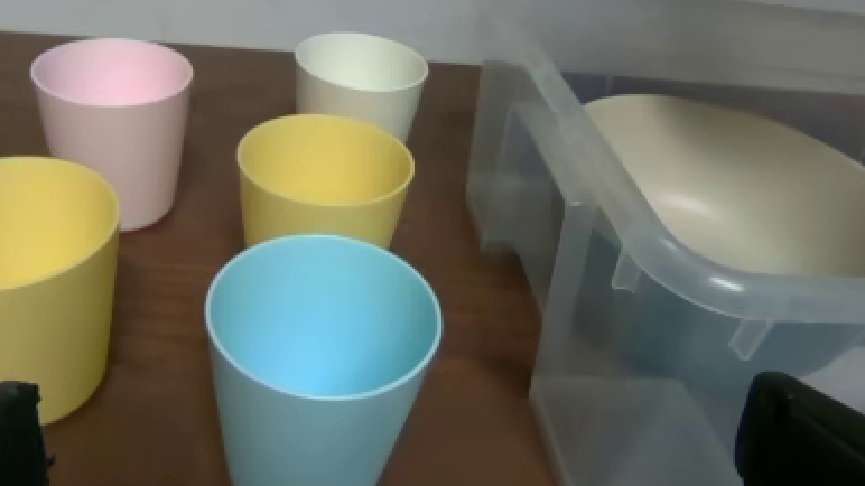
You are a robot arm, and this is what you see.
> After turning this image a quarter turn clockwise, is the blue cup at (323, 312) below or above the ribbed yellow cup at (1, 234)?
Below.
> To drag the ribbed yellow cup at (1, 234) toward the middle of the image, which side of it do you hold, right or left?
Right.
